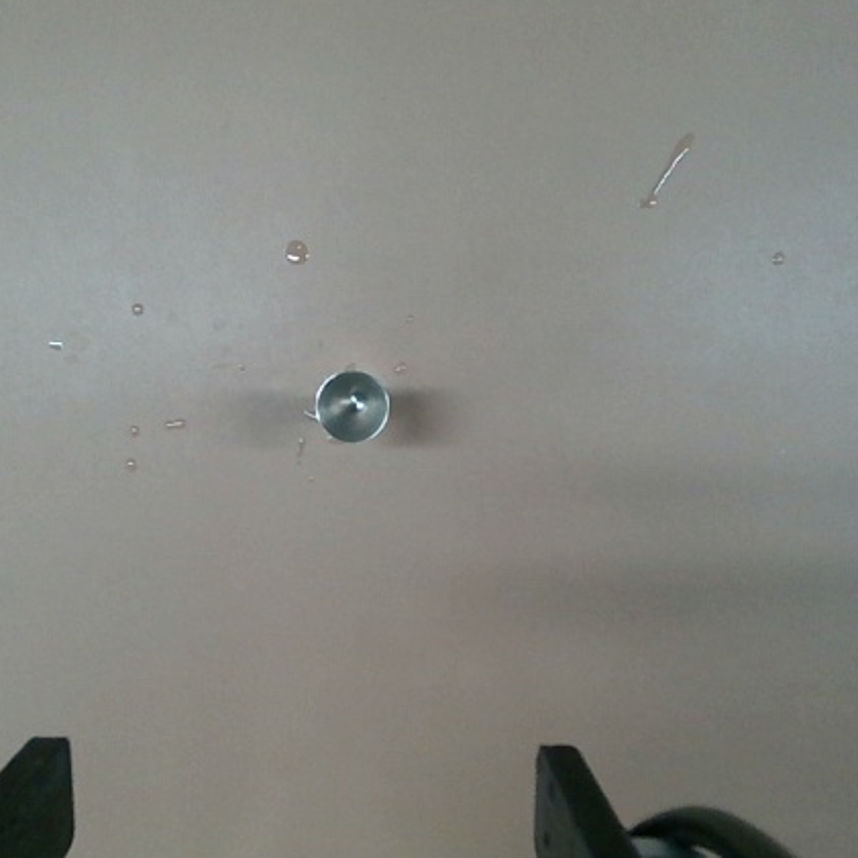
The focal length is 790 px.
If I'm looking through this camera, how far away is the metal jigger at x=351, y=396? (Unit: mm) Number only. 534
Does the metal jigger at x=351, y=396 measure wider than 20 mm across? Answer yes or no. Yes
